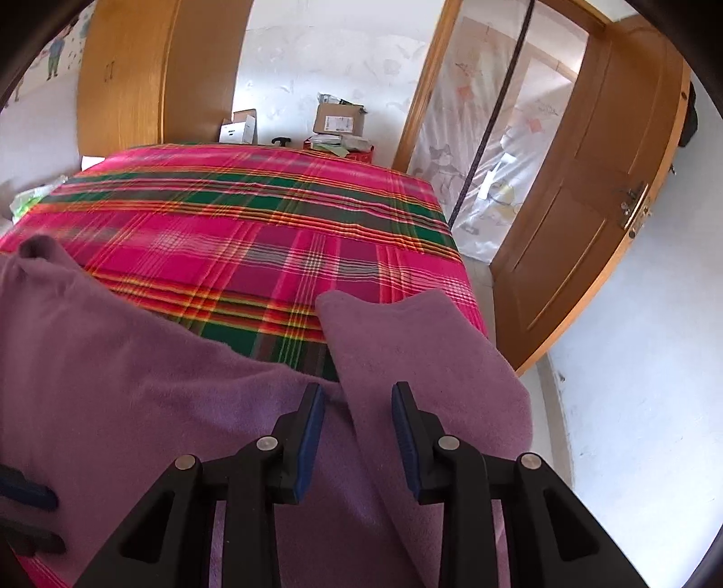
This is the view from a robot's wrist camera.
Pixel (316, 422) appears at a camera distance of 9.7 cm.
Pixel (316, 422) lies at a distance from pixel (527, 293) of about 130.6 cm.
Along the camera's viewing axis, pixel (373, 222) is 29.9 cm out.
